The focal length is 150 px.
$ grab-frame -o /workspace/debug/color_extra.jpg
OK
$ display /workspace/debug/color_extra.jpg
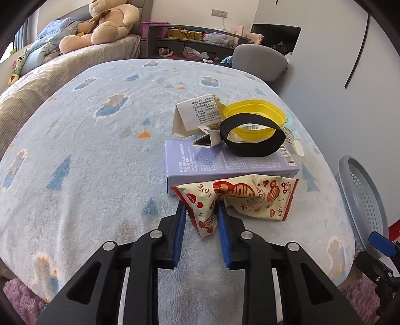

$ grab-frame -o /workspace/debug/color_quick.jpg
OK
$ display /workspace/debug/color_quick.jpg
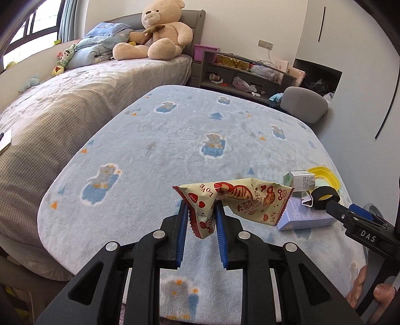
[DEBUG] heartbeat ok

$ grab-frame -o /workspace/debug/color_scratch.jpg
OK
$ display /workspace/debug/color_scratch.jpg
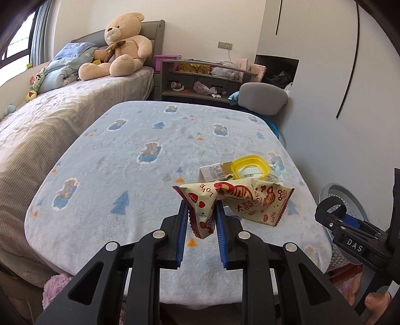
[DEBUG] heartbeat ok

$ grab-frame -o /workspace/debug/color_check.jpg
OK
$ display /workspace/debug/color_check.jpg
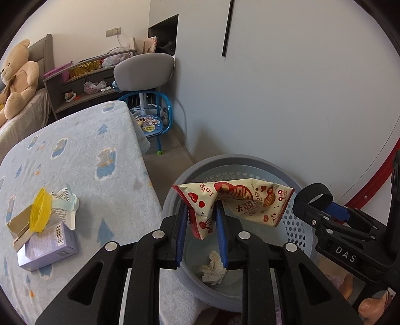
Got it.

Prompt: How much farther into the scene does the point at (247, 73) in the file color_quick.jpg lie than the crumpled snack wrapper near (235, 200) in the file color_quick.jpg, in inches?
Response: around 44.9 inches

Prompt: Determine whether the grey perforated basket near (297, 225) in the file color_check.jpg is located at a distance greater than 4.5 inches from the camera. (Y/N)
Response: Y

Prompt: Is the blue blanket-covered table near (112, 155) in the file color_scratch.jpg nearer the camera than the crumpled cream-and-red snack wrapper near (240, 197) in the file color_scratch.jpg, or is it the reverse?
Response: the crumpled cream-and-red snack wrapper

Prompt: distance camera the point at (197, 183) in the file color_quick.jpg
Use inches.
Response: around 4.4 inches

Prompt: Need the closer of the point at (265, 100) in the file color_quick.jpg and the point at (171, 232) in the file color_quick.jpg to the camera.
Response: the point at (171, 232) in the file color_quick.jpg

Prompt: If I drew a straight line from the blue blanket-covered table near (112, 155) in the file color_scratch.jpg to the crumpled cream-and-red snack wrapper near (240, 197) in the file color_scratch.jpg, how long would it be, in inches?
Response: around 13.1 inches

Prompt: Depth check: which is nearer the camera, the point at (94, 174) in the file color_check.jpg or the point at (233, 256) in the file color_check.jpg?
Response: the point at (233, 256) in the file color_check.jpg

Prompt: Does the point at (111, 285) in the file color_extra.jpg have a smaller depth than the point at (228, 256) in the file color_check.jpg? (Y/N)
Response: Y

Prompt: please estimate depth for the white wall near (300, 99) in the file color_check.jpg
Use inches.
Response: around 10.0 inches

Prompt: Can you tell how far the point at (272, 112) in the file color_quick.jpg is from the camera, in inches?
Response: around 21.3 inches

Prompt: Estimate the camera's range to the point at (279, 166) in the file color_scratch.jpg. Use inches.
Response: around 15.4 inches

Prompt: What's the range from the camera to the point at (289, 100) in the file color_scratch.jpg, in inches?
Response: around 34.2 inches

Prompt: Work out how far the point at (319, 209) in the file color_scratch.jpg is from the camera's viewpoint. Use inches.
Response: around 6.3 inches

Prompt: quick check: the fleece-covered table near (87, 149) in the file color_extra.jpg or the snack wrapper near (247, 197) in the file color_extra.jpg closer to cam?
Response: the snack wrapper

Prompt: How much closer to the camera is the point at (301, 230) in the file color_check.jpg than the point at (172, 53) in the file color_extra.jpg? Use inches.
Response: 33.3 inches

